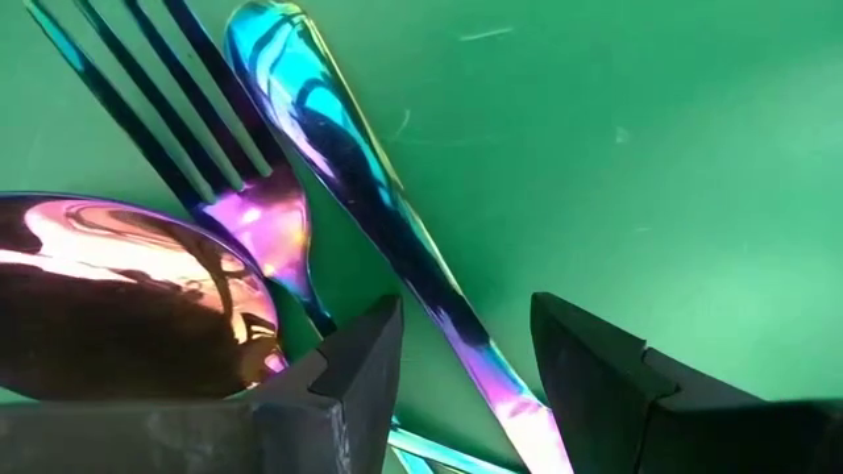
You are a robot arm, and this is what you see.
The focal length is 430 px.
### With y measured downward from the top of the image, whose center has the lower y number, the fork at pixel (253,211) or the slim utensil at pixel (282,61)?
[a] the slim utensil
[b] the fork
[a]

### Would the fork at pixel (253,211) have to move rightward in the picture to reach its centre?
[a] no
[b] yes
[b]

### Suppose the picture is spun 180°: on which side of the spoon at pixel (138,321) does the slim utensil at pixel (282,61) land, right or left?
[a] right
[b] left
[b]

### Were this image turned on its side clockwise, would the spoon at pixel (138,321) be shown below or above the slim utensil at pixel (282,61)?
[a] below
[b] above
[b]

